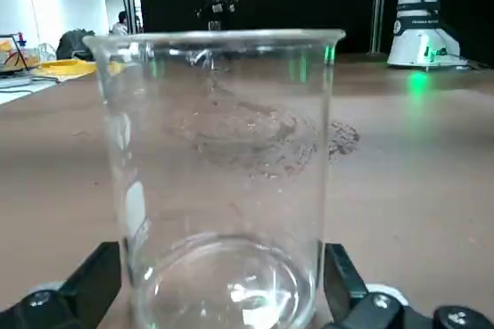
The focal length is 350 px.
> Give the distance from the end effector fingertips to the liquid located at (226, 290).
0.018 meters.
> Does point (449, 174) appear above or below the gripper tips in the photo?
Above.
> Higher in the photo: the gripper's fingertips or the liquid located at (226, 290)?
The gripper's fingertips.
